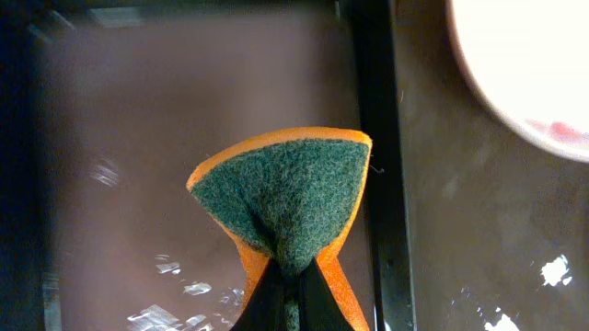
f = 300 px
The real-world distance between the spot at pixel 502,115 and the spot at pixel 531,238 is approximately 8.1 centimetres.
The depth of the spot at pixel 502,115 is 15.1 centimetres.
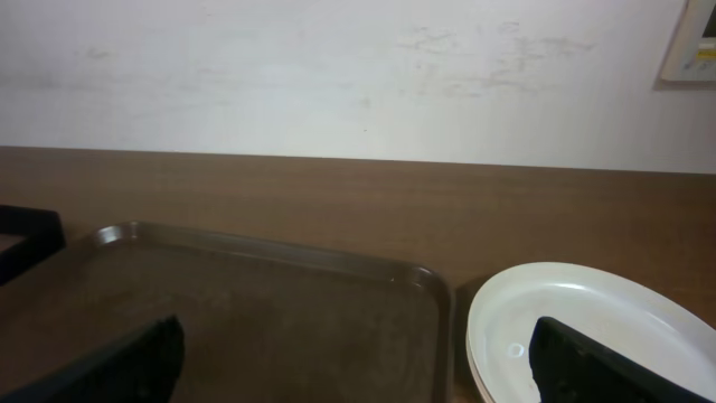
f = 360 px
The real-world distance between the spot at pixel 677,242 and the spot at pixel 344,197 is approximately 40.5 centimetres.
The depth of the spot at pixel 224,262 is 38.8 centimetres.
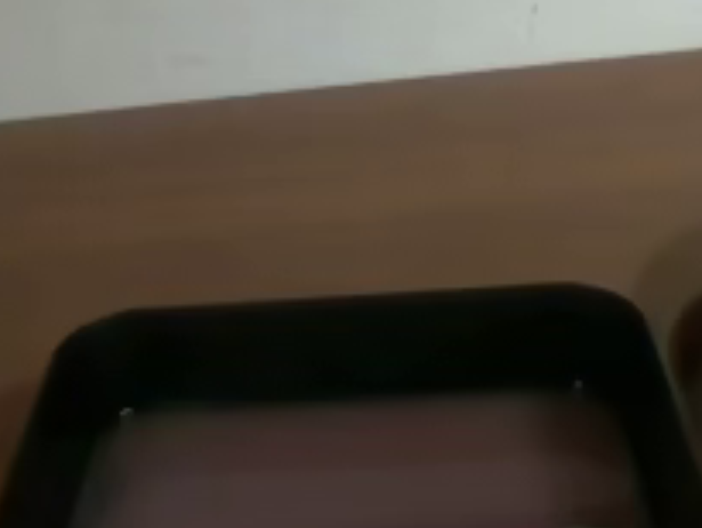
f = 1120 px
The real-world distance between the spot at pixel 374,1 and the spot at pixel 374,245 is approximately 18.6 centimetres.
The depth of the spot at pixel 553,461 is 34.9 centimetres.
